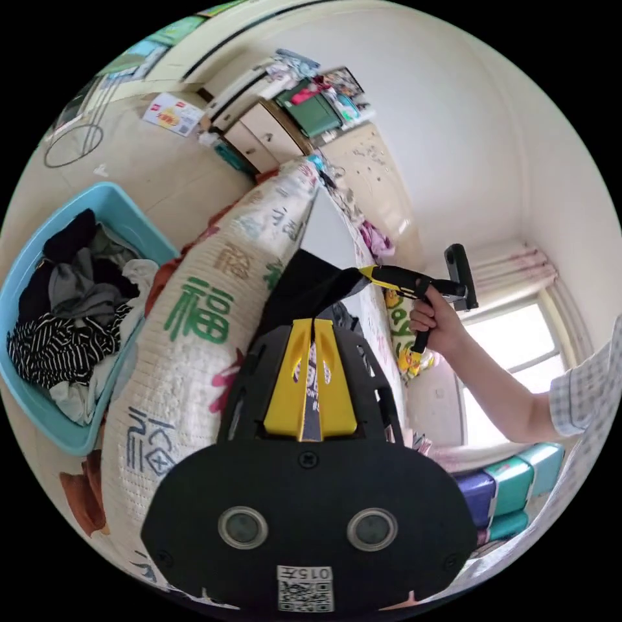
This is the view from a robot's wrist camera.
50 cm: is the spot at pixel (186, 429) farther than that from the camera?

no

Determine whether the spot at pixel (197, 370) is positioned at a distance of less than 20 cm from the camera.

no

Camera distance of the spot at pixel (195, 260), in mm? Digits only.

340

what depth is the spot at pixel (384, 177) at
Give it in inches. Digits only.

70.6

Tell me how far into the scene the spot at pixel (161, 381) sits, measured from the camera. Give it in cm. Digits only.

20.9

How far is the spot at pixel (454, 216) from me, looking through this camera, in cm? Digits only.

200.3

